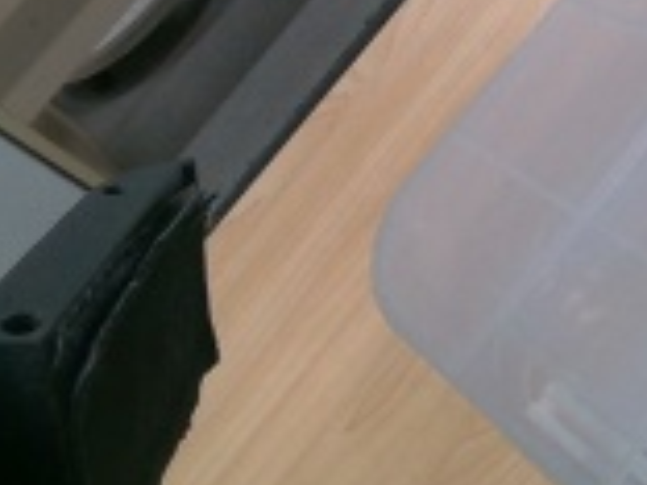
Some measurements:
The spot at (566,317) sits 18.7 centimetres from the camera.
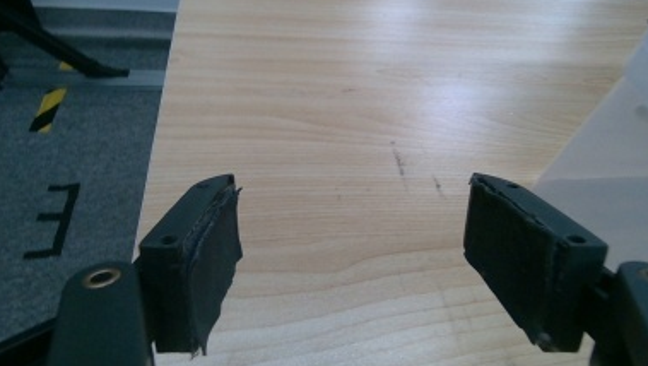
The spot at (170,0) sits 126.1 centimetres from the camera.
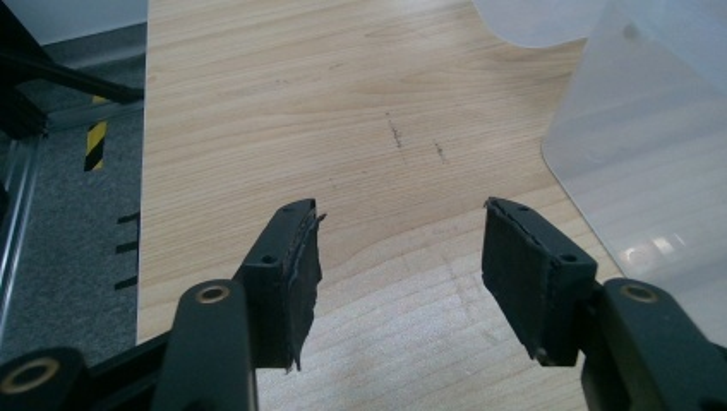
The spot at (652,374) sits 4.9 centimetres from the camera.
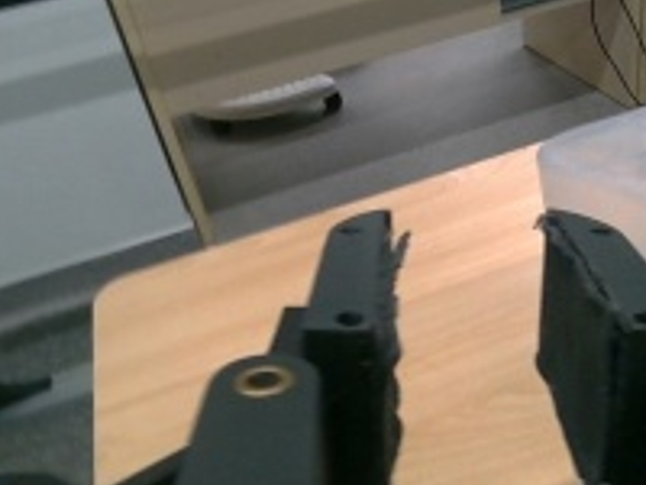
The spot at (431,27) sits 155.5 centimetres from the camera.
